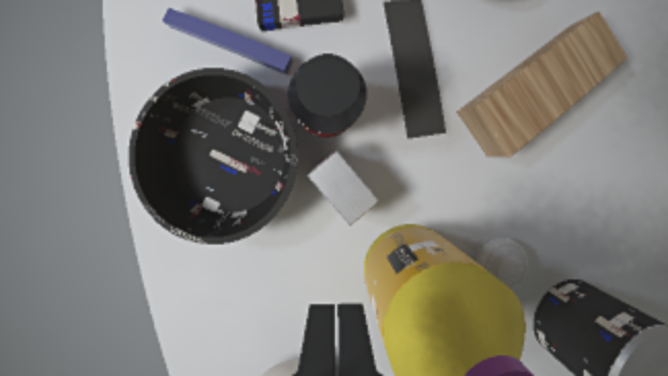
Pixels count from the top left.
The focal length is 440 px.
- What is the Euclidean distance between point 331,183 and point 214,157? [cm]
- 10.1 centimetres
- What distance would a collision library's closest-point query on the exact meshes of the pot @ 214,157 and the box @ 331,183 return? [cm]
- 0.6 centimetres
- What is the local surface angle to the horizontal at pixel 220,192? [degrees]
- 0 degrees
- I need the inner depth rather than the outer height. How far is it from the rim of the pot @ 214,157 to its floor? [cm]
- 5.3 centimetres
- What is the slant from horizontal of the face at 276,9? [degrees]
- 1 degree
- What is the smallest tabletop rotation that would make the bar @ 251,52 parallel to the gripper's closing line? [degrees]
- 25 degrees
